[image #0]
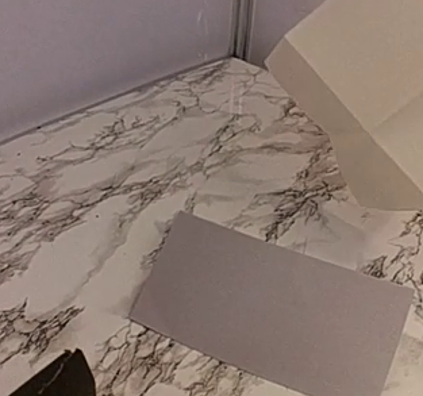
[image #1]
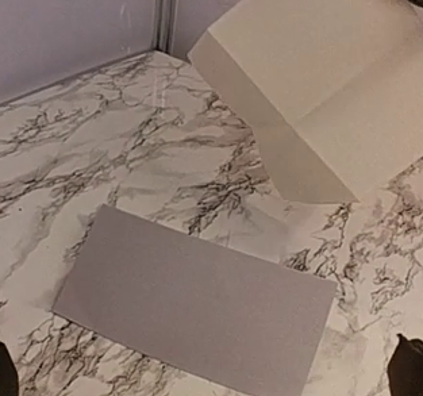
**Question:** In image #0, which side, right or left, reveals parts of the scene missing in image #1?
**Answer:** Left

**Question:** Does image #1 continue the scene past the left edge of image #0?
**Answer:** No

